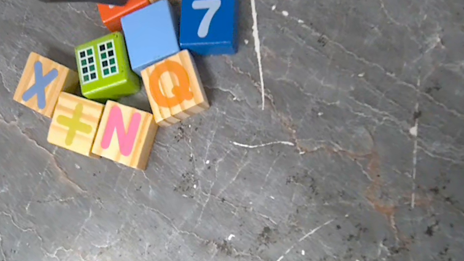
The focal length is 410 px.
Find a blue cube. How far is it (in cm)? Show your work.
Pixel: (208, 37)
Edge pixels: (180, 22), (236, 22)
Size in pixels = 236 - 180 = 56 px
Real size: about 3.1 cm
Depth = focal length * real size / size in pixels = 410 * 3.1 / 56 = 22.7 cm
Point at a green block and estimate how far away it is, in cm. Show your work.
Pixel: (110, 80)
Edge pixels: (80, 79), (129, 60)
Size in pixels = sqrt((129 - 80)^2 + (79 - 60)^2) = 53 px
Real size: about 3.0 cm
Depth = focal length * real size / size in pixels = 410 * 3.0 / 53 = 23.2 cm
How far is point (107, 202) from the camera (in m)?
0.245
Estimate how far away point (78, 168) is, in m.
0.251
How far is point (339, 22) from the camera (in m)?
0.220
